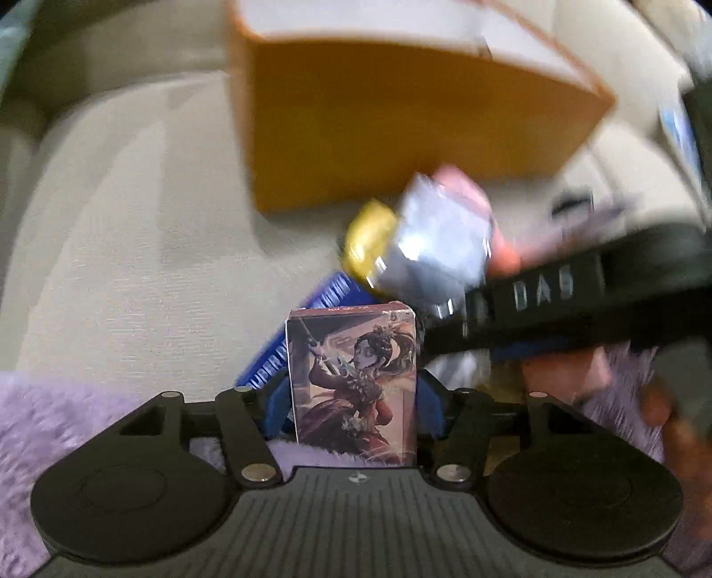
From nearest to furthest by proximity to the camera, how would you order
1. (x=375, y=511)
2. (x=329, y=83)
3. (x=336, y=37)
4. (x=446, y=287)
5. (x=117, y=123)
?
1. (x=375, y=511)
2. (x=336, y=37)
3. (x=329, y=83)
4. (x=446, y=287)
5. (x=117, y=123)

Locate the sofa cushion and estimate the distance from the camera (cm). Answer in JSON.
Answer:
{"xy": [134, 222], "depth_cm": 19.3}

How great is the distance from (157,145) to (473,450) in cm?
30.0

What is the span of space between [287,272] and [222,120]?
0.165m

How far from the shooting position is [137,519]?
38 millimetres

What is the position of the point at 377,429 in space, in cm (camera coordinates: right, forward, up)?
(0.5, 11.2, -4.8)

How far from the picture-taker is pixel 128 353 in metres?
0.160

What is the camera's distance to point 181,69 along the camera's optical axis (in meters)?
0.256

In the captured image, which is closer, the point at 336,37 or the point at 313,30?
the point at 336,37

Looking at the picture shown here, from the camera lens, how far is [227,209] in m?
0.213

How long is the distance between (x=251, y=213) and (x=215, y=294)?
0.208 ft

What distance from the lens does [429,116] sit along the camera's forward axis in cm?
16.9

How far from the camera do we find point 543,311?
0.103 meters

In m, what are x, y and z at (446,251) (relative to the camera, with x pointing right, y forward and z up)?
(0.040, 0.158, 0.021)

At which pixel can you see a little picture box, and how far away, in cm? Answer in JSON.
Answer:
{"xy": [354, 383], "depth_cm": 11.3}

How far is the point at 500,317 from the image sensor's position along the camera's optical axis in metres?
0.117

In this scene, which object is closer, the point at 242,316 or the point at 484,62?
the point at 484,62

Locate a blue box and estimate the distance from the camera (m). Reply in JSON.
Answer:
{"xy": [340, 292], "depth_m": 0.176}

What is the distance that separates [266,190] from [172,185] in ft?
0.289

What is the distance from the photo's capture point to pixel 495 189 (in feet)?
0.873
